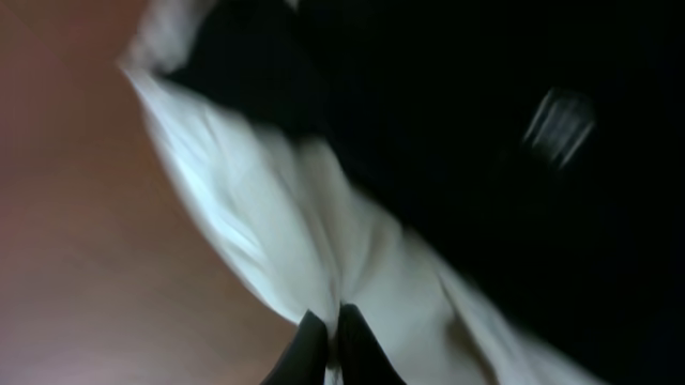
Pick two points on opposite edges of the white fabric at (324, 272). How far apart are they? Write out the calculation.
Real size ≈ 7.4 cm
Opposite edges: (285, 318), (380, 208)
Apparent size = √((380 − 285)² + (318 − 208)²) = 145 px
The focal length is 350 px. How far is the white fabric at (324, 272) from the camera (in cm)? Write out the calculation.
Depth = focal length × real size / apparent size = 350 × 7.4 / 145 = 17.9 cm
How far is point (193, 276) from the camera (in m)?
0.19
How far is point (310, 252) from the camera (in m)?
0.18
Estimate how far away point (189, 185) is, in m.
0.20
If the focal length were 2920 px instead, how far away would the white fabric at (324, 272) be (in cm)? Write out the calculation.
Depth = focal length × real size / apparent size = 2920 × 7.4 / 145 = 149.0 cm
